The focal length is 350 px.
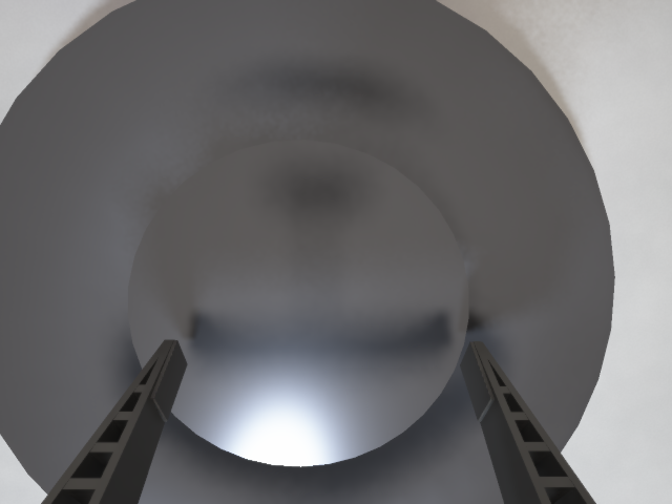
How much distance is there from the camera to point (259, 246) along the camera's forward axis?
0.429 feet

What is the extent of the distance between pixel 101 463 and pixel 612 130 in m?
0.201

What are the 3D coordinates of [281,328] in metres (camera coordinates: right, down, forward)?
(-0.021, 0.029, 0.137)

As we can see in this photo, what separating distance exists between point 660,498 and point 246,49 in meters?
0.256

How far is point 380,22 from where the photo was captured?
0.111m

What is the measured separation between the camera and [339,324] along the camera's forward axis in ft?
0.451

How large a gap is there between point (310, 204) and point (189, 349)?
72 mm

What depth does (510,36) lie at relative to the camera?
0.415ft

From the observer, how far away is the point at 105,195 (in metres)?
0.120

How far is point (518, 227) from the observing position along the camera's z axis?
0.127 m

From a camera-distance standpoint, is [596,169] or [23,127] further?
[596,169]

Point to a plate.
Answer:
(295, 248)

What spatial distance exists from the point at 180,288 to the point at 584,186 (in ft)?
0.485

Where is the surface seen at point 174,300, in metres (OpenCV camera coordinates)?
(-0.060, 0.018, 0.133)

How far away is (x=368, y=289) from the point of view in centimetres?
13.6

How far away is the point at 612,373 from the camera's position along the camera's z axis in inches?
5.95
